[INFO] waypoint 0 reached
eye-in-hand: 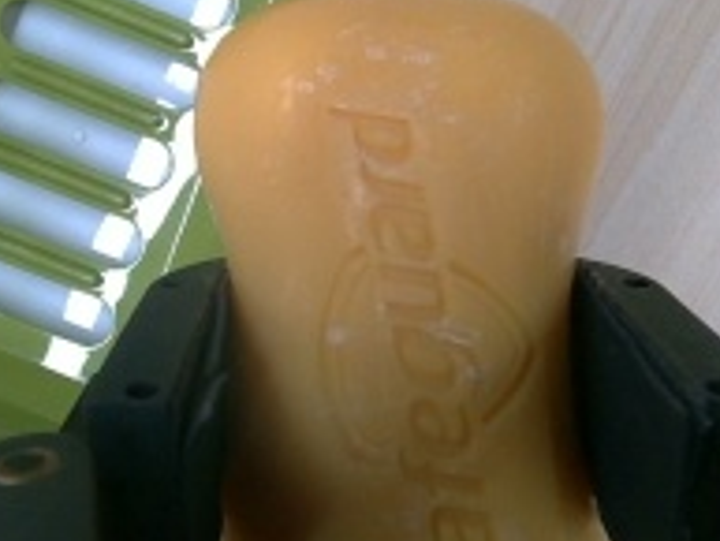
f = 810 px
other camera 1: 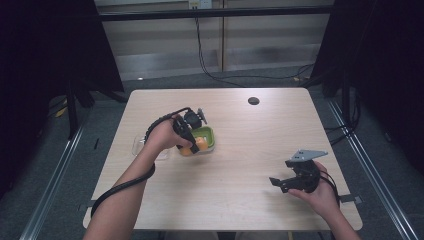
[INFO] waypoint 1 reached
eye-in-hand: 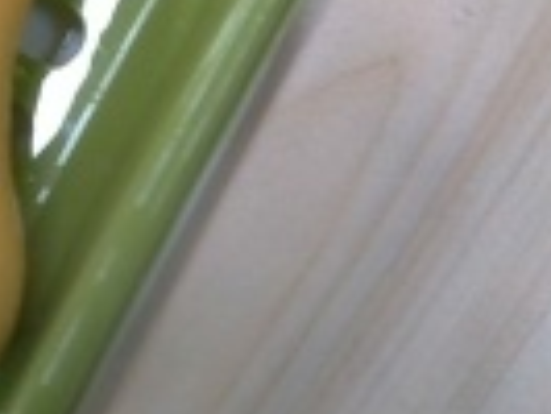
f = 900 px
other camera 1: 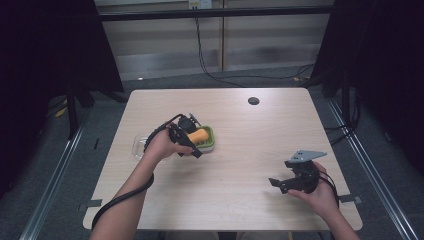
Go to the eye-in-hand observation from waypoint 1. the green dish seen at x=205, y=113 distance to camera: 11.9 cm.
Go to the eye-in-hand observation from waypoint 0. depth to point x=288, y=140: 8.2 cm.
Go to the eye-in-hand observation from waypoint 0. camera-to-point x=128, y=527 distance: 7.1 cm.
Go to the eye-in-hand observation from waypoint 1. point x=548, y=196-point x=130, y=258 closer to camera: Point x=130, y=258.
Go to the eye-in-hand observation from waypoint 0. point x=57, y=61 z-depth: 16.2 cm.
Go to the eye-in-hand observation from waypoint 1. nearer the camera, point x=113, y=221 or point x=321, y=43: Point x=113, y=221.
